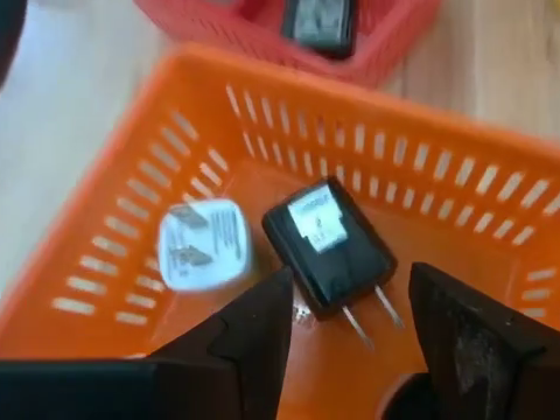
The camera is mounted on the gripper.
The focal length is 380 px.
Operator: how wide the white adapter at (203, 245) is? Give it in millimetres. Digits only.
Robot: 32
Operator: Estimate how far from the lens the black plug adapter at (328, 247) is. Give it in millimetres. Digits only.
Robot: 126
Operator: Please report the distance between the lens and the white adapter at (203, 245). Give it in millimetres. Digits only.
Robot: 128
